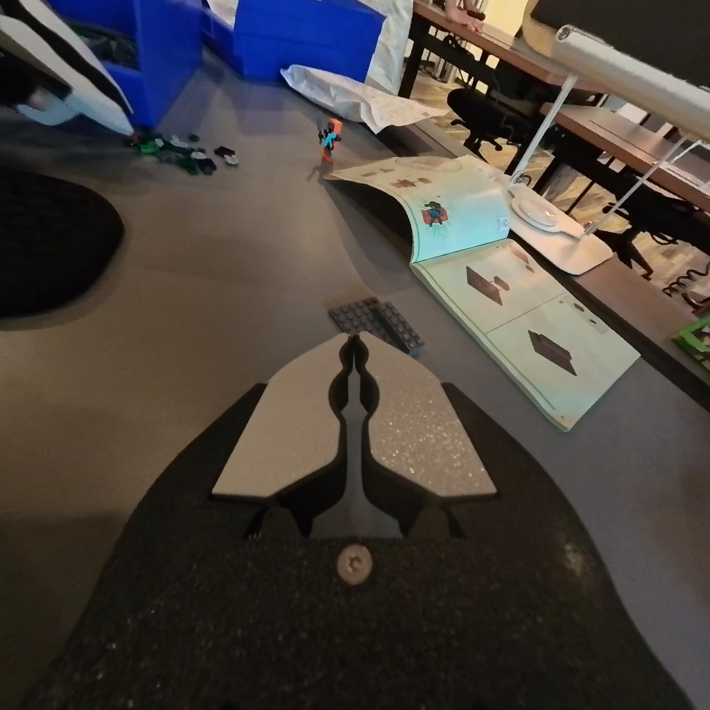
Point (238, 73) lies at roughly 482 millimetres from the camera.
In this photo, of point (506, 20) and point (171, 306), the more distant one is point (506, 20).
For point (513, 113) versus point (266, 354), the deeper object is point (513, 113).
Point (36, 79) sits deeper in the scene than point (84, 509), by 81 millimetres.
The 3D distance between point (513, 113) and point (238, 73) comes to 1577 millimetres.
